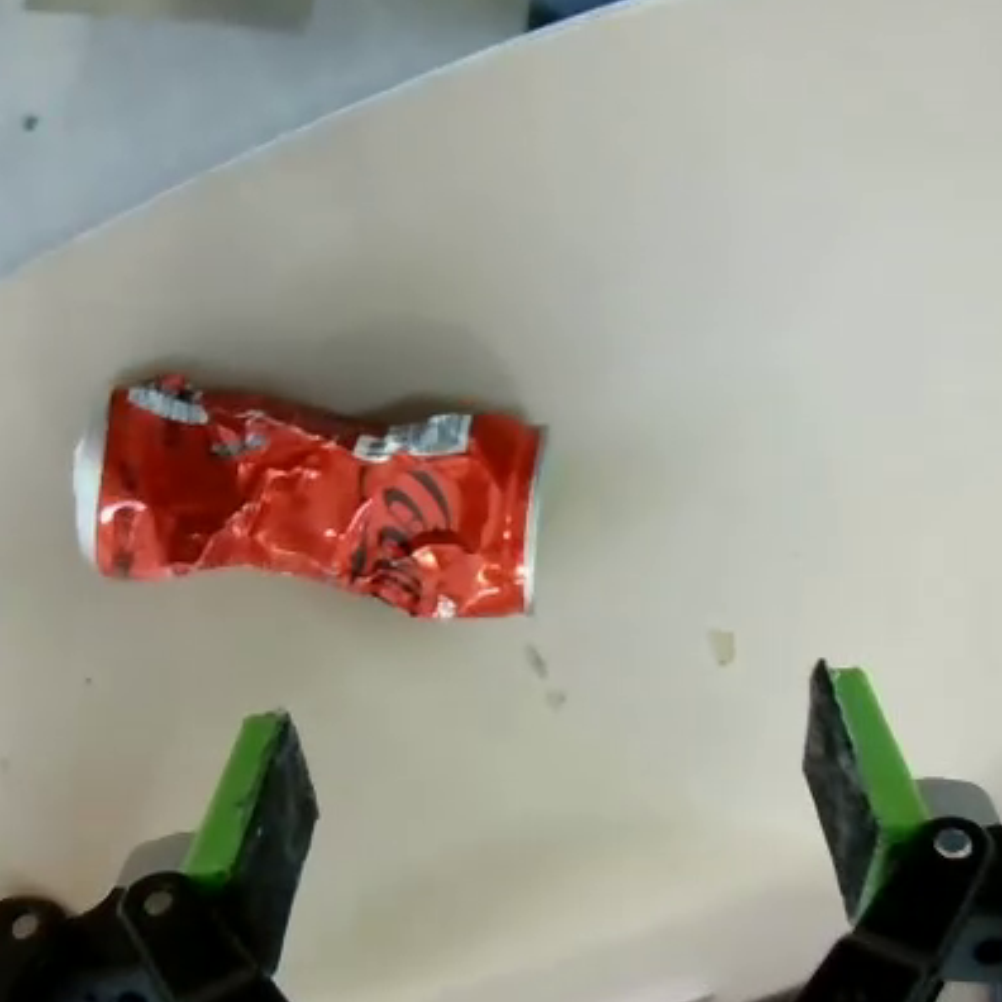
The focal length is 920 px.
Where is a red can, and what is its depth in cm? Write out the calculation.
Pixel: (307, 535)
Edges: (73, 470), (536, 524)
Apparent span = √((536 - 73)² + (524 - 470)²) = 466 px
True span ≈ 11.7 cm
Depth = focal length × true span / apparent span = 920 × 11.7 / 466 = 23.1 cm
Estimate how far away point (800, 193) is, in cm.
23.9
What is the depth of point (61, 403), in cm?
27.0
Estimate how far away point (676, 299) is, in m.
0.249
